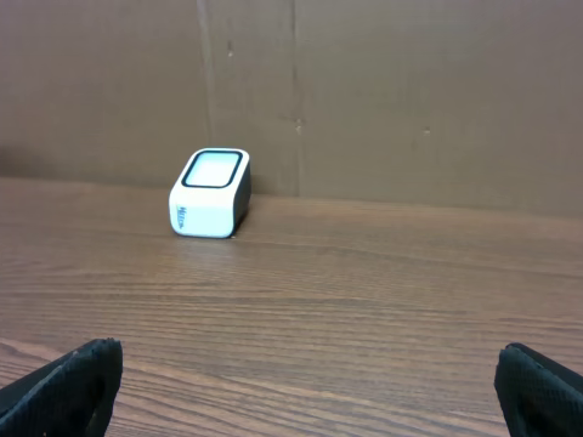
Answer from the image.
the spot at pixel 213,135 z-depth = 65 centimetres
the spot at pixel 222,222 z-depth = 52 centimetres
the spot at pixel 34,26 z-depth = 66 centimetres
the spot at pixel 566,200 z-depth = 54 centimetres
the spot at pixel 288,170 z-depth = 64 centimetres
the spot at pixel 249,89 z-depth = 60 centimetres
